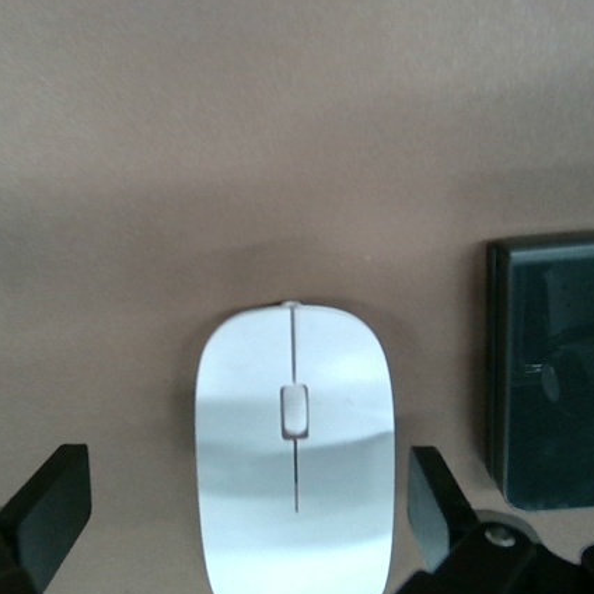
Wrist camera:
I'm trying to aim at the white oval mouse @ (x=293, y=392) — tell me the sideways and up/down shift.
The sideways and vertical offset from the gripper's axis to the white oval mouse is 1 centimetre to the right and 3 centimetres up.
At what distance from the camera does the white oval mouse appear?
The white oval mouse appears at a camera distance of 15 centimetres.
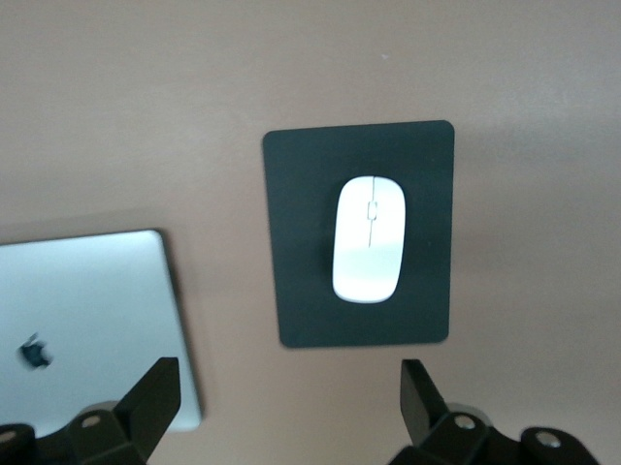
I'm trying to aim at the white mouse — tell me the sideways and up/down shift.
The sideways and vertical offset from the gripper's axis to the white mouse is 6 centimetres to the right and 5 centimetres up.
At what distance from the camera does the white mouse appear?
The white mouse appears at a camera distance of 32 centimetres.
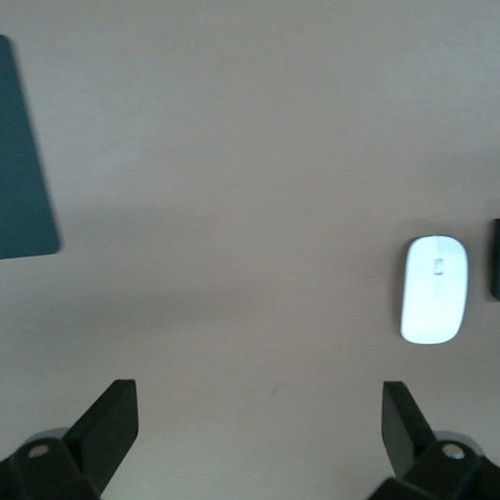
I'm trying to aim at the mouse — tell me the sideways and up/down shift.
The sideways and vertical offset from the gripper's axis to the mouse is 15 centimetres to the right and 2 centimetres up.
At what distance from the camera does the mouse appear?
The mouse appears at a camera distance of 40 centimetres.
